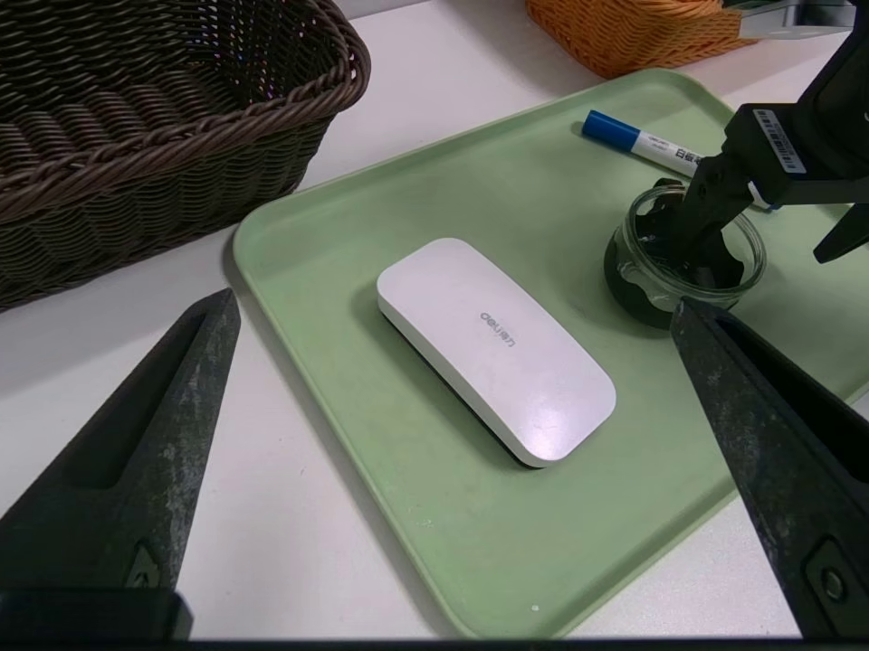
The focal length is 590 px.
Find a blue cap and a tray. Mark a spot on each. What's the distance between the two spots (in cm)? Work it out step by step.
Blue cap: at (604, 129), depth: about 40.6 cm
Tray: at (528, 541), depth: about 26.5 cm
Difference in the image plane: about 25.0 cm
Depth difference = 40.6 - 26.5 = 14.1 cm
Total distance = sqrt(difference in the image plane^2 + depth difference^2) = sqrt(25.0^2 + 14.1^2) = 28.7 cm
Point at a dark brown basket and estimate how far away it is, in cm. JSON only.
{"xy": [65, 132], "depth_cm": 35.4}
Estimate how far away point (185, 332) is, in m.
0.105
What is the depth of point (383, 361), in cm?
30.6
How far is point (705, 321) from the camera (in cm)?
11.1
